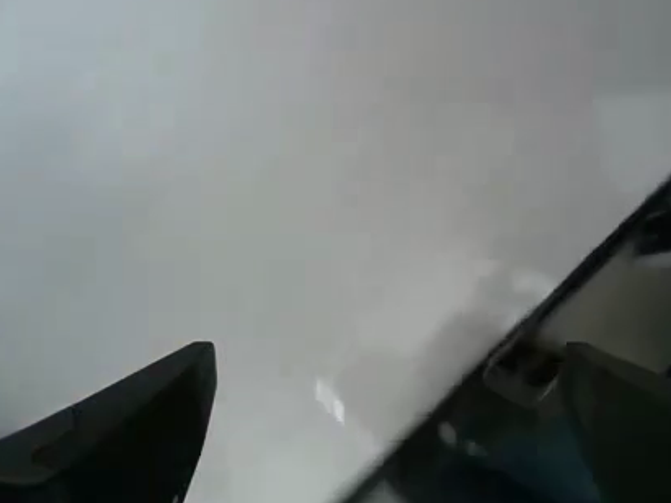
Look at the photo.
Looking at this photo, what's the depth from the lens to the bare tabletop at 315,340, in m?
It's about 0.286 meters away.
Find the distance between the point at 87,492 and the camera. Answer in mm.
The depth is 63 millimeters.
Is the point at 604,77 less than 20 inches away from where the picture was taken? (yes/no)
Yes.
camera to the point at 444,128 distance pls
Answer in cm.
Somewhere near 30.5 centimeters.
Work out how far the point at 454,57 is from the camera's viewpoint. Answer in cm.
Its depth is about 30.0 centimeters.
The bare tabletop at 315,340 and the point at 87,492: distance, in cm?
Straight line: 22.5 centimeters.
